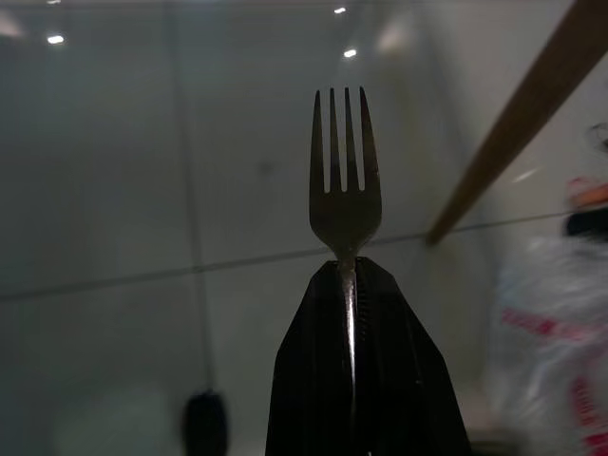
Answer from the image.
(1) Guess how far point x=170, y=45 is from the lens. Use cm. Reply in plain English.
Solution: Point x=170, y=45 has a depth from the camera of 81.1 cm.
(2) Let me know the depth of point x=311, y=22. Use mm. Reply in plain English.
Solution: Point x=311, y=22 is at a depth of 857 mm.
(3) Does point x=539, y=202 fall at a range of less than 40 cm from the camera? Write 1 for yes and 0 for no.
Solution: 0
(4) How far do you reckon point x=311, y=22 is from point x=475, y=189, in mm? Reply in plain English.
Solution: As the crow flies, point x=311, y=22 to point x=475, y=189 is 573 mm.
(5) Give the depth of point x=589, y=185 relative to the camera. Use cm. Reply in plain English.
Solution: Point x=589, y=185 appears at a camera distance of 87.0 cm.
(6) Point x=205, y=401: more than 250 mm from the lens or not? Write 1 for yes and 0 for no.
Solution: 1
